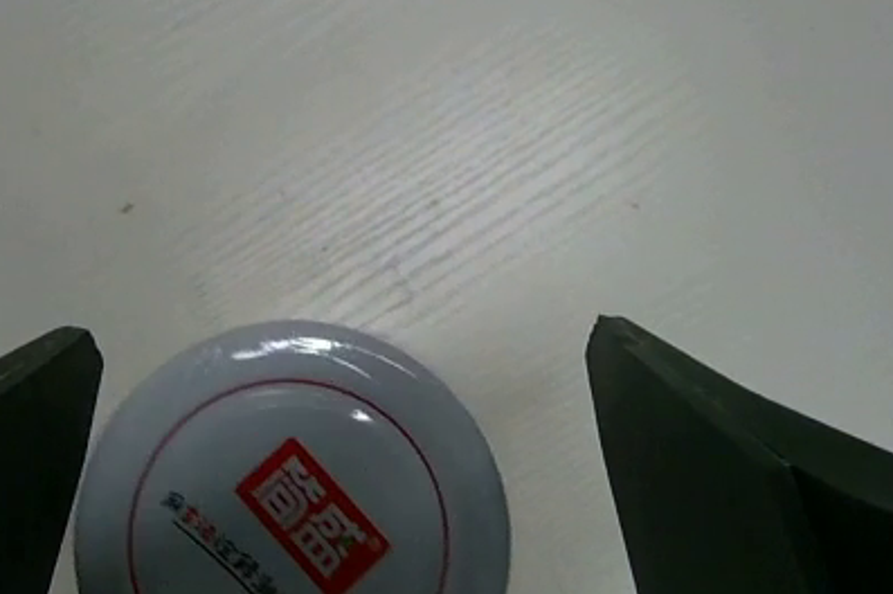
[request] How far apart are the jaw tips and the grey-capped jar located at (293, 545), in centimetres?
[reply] 3.8 cm.
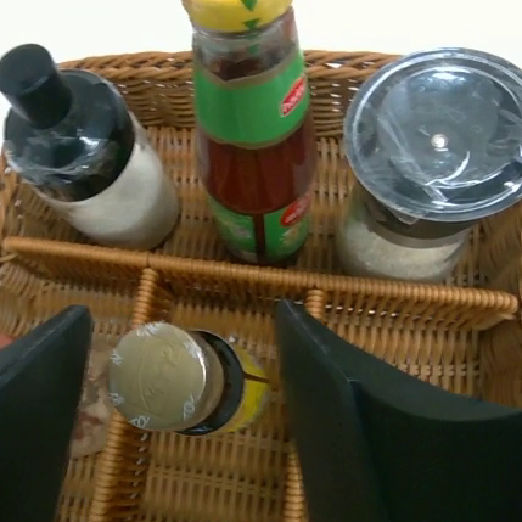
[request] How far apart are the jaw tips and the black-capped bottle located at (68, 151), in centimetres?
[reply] 9.5 cm.
